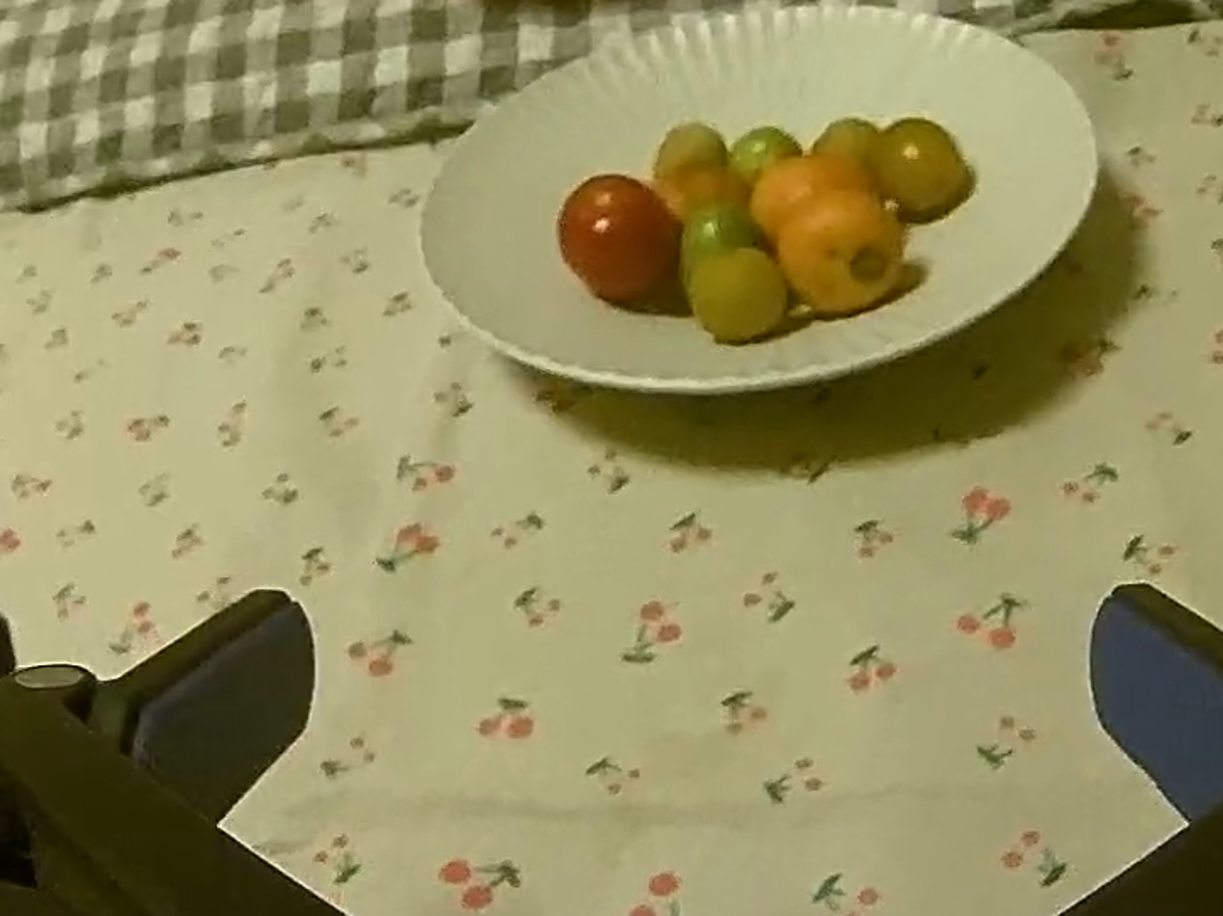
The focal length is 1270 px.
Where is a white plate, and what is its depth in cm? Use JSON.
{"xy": [802, 71], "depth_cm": 45.7}
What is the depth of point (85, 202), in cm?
53.1
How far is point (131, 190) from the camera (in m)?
0.529
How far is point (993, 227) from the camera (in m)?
0.365
